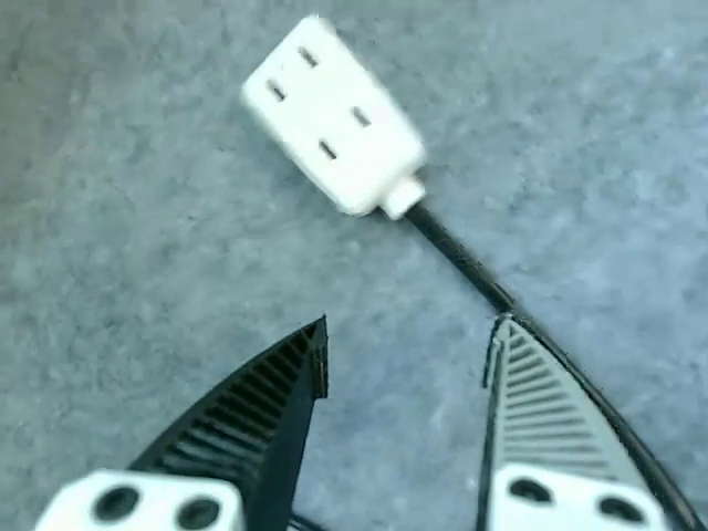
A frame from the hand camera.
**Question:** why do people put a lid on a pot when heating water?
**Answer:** a lid keeps the heat in, so the water boils faster.

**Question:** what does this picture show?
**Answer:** it shows an open gripper over a blue-grey surface, near a white slotted socket on a black cord.

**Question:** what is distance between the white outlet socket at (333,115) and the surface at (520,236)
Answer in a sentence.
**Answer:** A straight line from the white outlet socket at (333,115) to the surface at (520,236) would be 0.062 metres long.

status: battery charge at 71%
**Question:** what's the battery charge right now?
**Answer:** the battery charge is at 71%.

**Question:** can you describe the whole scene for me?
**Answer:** a white block with four dark slots lies on a mottled blue-grey surface, with a black cord running from it toward the bottom right. two ribbed gripper fingers reach in from the bottom of the view, each with a white mount that has dark round holes. the fingers are apart and nothing is held between their tips.

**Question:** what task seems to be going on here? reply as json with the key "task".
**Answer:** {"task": "possibly reaching for or working with a white socket on a black cord"}

